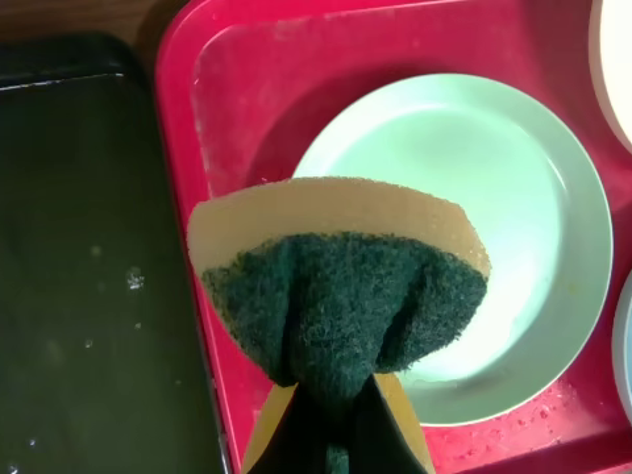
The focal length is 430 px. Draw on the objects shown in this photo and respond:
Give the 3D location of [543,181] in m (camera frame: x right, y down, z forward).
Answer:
(0.135, -0.033, 0.245)

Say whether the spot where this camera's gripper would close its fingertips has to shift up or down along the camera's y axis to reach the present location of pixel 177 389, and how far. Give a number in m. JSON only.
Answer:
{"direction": "down", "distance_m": 0.048}

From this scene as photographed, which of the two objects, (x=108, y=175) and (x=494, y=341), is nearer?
(x=108, y=175)

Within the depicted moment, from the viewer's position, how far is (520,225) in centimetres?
24.6

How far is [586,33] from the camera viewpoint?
0.25 metres

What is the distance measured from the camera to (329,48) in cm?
23.6

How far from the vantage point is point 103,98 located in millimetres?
224

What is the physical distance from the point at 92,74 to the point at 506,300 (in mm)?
257

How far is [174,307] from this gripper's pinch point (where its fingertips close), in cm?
15.7

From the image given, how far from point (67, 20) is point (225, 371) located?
20.0cm

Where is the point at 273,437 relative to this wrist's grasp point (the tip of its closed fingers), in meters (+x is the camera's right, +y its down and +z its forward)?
(-0.011, -0.004, -0.031)

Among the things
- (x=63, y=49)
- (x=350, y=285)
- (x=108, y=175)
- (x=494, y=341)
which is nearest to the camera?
(x=350, y=285)

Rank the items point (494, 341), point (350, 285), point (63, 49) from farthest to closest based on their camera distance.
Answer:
point (494, 341)
point (63, 49)
point (350, 285)

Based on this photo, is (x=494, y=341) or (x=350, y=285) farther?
(x=494, y=341)

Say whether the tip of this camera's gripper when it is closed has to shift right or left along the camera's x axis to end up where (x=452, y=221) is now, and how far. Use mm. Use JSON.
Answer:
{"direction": "right", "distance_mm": 20}

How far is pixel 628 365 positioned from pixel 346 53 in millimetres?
247

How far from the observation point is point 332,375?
0.08 metres

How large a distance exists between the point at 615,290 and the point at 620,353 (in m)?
0.04

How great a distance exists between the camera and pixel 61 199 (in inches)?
8.85

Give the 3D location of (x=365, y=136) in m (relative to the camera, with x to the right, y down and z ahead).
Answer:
(0.027, -0.055, 0.233)

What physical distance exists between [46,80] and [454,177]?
8.66 inches

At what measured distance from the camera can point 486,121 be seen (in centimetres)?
23.7

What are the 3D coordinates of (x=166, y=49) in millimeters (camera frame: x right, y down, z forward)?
(-73, -93, 215)

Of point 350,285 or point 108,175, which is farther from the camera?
point 108,175

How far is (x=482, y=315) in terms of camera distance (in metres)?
0.25

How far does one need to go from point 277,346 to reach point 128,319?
0.18 meters

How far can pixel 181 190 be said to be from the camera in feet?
0.72
